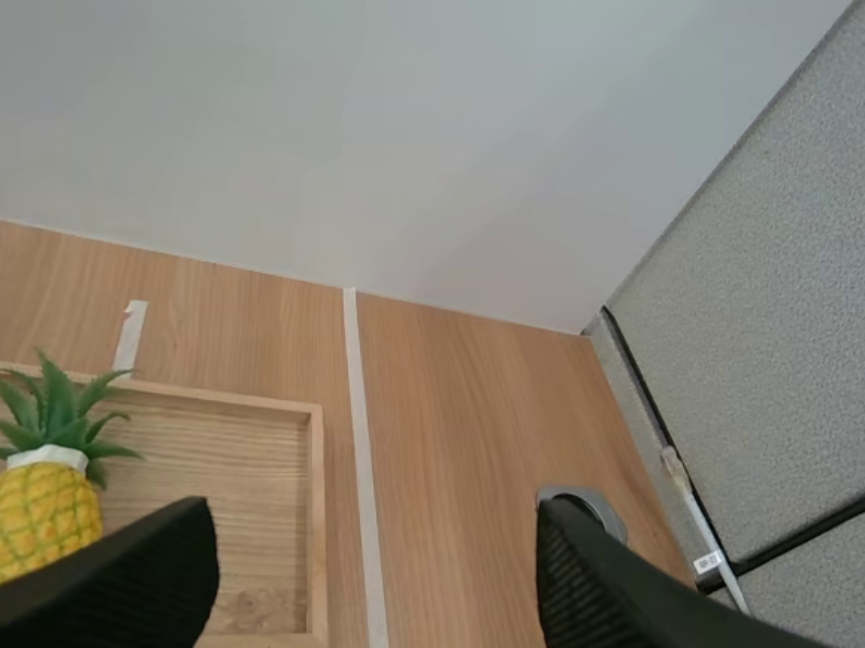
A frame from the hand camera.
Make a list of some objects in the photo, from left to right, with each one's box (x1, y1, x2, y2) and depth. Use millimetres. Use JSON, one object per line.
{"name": "gray metal cable grommet", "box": [536, 485, 627, 545], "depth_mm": 467}
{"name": "white cable", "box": [660, 446, 751, 615], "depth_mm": 494}

